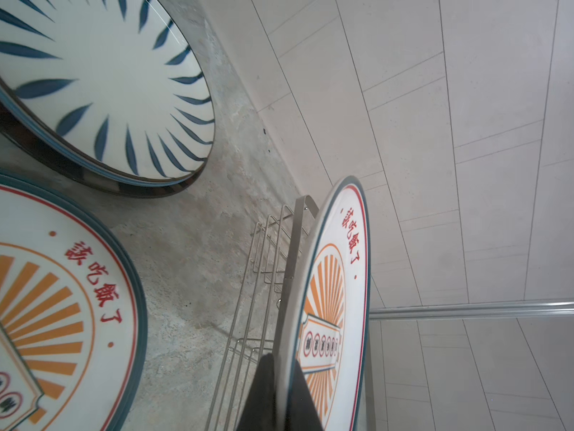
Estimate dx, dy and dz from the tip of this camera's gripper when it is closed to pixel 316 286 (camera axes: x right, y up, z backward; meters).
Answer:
(0.021, 0.016, -0.047)

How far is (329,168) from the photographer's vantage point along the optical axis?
60.0cm

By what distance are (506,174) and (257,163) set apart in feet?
1.676

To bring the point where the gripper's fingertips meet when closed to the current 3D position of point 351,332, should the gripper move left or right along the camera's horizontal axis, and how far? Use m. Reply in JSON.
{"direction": "right", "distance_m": 0.058}

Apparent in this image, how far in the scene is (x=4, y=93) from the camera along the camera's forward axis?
0.140m

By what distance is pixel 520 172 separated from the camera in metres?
0.511

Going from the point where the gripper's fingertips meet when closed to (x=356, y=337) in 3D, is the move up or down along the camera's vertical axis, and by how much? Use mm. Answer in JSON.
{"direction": "down", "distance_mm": 46}

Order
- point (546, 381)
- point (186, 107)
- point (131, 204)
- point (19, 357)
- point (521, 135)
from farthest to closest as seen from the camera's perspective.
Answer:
point (546, 381) → point (521, 135) → point (186, 107) → point (131, 204) → point (19, 357)

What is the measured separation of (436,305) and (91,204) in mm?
949

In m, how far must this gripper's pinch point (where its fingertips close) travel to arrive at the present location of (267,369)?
0.014

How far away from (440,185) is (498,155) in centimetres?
10.6

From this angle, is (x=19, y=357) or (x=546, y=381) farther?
(x=546, y=381)

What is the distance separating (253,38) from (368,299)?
1.568 ft

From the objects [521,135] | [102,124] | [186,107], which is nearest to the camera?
[102,124]

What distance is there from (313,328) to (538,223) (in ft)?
2.284

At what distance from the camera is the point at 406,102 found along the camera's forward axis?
486 millimetres

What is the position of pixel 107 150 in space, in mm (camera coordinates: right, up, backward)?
(-146, 49, -190)

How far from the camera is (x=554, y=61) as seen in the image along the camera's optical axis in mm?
408

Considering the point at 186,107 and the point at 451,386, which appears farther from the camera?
the point at 451,386

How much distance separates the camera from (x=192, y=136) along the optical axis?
0.268 metres

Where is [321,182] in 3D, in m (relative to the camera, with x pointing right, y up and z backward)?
(0.087, 0.077, -0.625)

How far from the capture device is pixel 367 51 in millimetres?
451

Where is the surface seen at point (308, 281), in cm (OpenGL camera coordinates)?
(0.8, -2.3, -8.7)

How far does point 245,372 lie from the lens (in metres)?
0.295

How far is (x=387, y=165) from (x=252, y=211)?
354 millimetres

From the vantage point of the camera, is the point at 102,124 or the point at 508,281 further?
the point at 508,281

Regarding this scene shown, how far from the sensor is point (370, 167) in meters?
0.579
